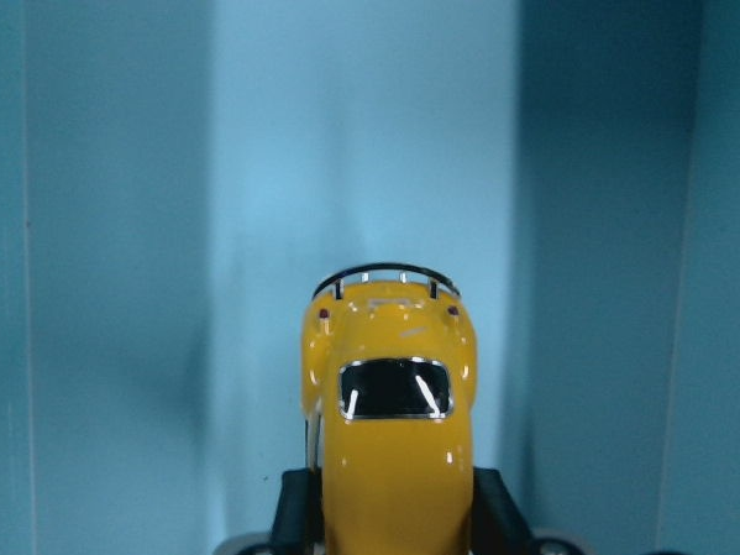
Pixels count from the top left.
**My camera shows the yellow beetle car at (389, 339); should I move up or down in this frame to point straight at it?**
Up

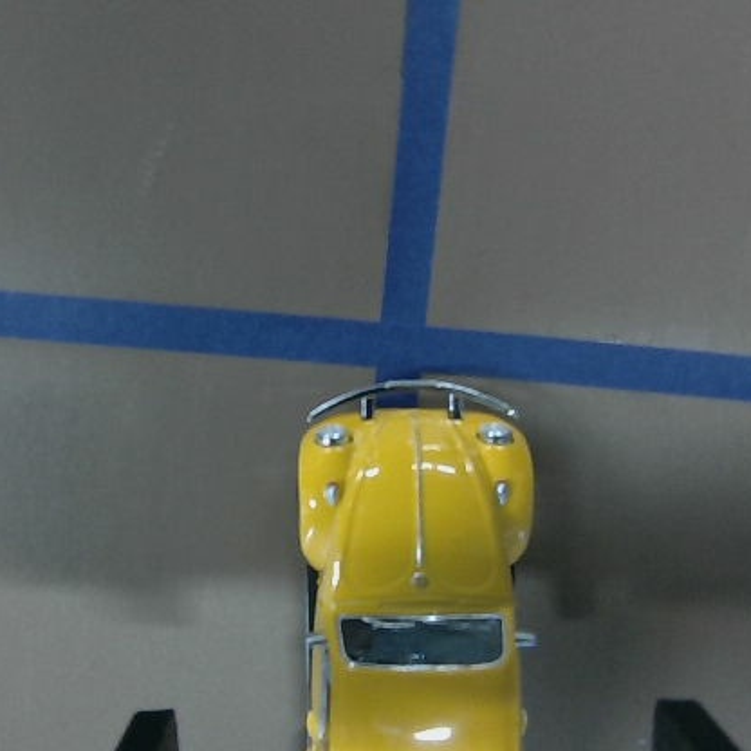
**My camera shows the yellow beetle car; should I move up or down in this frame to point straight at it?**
Up

